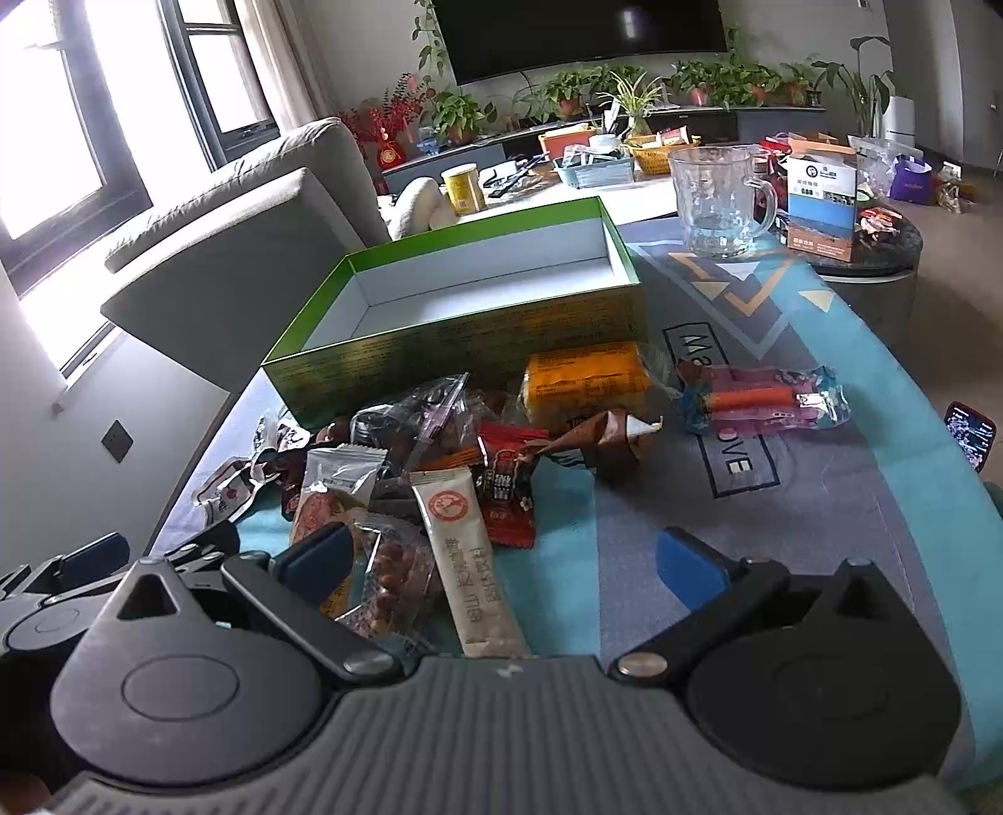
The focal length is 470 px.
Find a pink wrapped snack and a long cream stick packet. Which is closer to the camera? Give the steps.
Pink wrapped snack: pixel (762, 402), depth ≈ 24.8 cm
Long cream stick packet: pixel (467, 558), depth ≈ 20.3 cm
Comparison: 20.3 < 24.8
Closer: long cream stick packet
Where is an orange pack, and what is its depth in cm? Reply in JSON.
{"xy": [587, 380], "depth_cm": 25.9}
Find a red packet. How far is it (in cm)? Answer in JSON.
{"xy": [505, 486], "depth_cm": 23.6}
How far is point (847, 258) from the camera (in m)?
0.681
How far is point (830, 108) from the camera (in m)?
1.899
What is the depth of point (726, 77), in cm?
187.8
